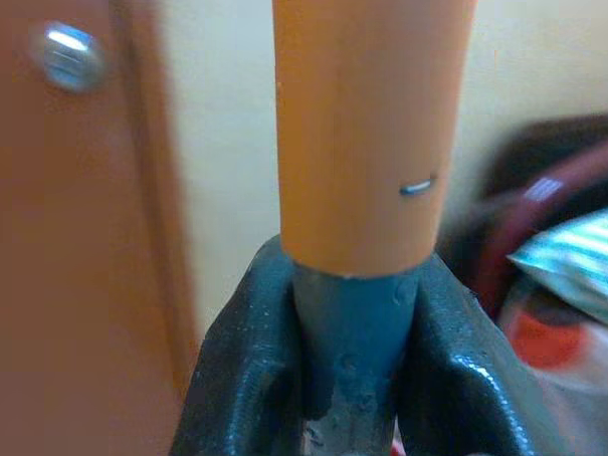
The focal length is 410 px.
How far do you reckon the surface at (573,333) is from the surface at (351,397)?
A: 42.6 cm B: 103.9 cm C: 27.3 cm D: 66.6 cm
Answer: D
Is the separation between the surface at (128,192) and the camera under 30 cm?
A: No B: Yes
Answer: A
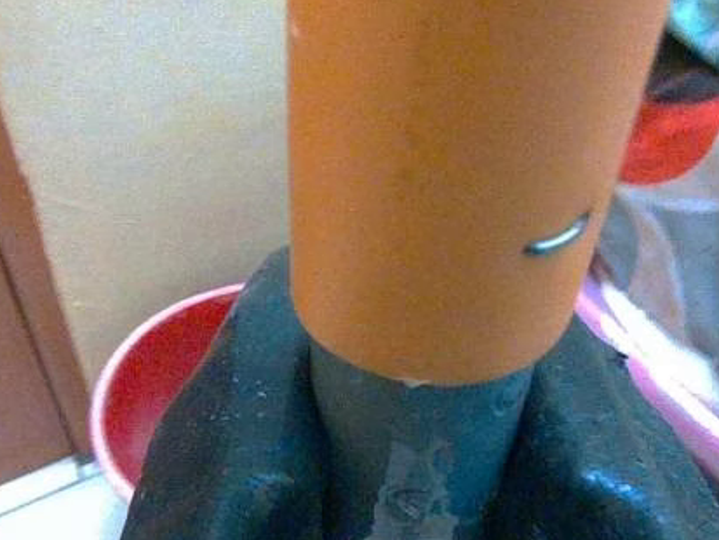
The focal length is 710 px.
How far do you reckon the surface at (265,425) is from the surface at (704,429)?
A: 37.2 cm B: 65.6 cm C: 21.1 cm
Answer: B
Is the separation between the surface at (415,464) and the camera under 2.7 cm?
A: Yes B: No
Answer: B
